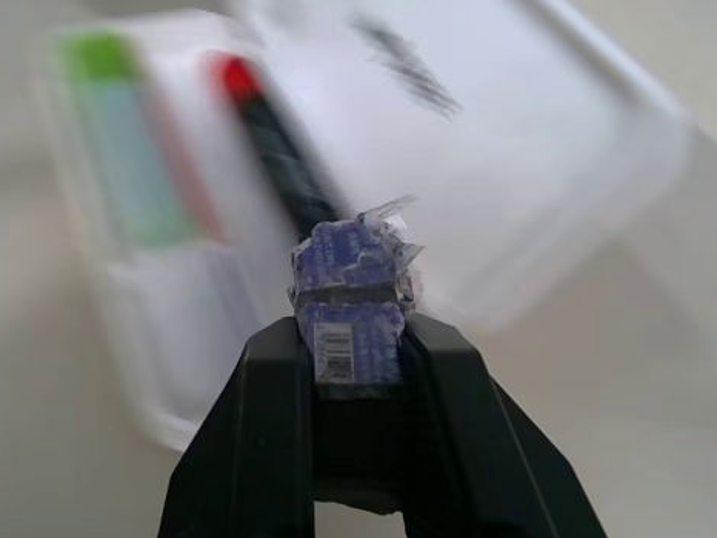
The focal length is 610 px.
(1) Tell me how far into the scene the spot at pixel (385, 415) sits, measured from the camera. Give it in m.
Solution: The camera is 0.076 metres from the spot at pixel (385, 415).
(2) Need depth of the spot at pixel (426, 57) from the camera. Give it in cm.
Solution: It's roughly 22.1 centimetres from the lens.
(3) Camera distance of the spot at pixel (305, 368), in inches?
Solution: Roughly 2.9 inches.
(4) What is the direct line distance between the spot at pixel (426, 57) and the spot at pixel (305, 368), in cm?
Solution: Best guess: 17.4 centimetres.
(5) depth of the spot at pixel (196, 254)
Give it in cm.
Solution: 22.1 centimetres, roughly.
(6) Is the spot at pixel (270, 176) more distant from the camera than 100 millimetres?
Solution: Yes.
